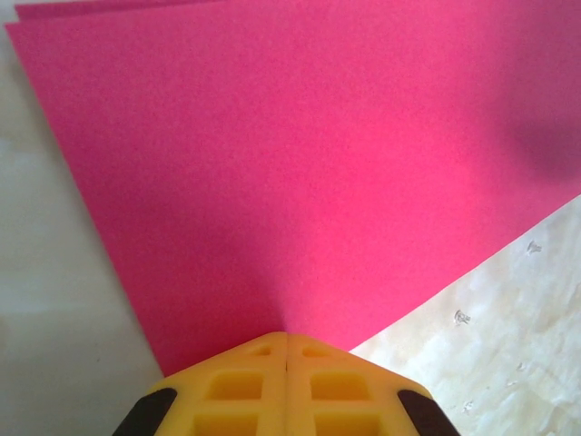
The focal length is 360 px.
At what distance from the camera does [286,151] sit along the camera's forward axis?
0.263 feet

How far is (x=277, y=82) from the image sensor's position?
75 millimetres

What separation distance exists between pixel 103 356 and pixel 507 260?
15.2cm

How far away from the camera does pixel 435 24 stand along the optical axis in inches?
3.71

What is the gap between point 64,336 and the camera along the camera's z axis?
66 millimetres

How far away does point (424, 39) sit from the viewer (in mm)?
93

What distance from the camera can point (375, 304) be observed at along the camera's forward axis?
10.9 cm

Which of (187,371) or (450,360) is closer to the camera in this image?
(187,371)

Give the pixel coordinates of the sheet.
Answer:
[300,163]

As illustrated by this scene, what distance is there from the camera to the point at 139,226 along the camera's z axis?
0.068m

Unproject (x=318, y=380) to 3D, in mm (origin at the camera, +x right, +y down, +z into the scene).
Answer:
(7, 32, 71)

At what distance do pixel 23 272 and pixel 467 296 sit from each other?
0.466 feet

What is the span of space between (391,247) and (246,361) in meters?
0.056

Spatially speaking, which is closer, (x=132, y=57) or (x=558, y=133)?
(x=132, y=57)

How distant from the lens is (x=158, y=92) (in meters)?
0.063

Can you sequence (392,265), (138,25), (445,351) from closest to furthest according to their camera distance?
(138,25)
(392,265)
(445,351)

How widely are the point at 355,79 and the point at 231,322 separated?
0.065 m

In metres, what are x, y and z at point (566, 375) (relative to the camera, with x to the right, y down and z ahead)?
(0.182, 0.100, 0.228)
